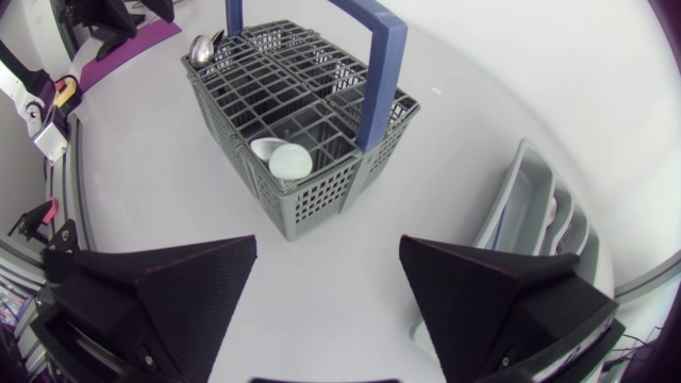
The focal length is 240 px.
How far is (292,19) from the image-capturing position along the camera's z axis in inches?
20.38

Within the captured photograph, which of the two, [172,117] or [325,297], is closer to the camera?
[325,297]

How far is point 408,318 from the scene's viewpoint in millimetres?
216

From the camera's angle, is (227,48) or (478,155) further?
(478,155)

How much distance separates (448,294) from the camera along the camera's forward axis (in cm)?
6.8

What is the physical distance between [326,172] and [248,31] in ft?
0.701

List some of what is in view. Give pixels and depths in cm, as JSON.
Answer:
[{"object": "organizer", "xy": [529, 207], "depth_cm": 29.2}, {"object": "basket", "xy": [310, 106], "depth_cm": 18.2}, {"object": "pale spoon", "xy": [288, 163], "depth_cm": 13.6}]

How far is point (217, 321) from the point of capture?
0.071m

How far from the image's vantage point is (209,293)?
68mm

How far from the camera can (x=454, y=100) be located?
1.362 ft

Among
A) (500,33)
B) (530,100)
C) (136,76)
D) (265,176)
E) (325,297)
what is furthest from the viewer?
(530,100)

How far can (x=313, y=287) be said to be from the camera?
0.738ft

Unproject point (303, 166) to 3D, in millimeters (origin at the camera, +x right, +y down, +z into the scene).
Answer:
(-16, -7, 138)

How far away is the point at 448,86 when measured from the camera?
17.25 inches

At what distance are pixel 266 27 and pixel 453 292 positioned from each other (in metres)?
0.327

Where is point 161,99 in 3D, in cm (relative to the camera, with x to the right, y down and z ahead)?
(-30.0, -14.2, 33.4)

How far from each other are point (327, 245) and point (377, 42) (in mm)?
200

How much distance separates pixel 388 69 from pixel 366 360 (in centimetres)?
25.1
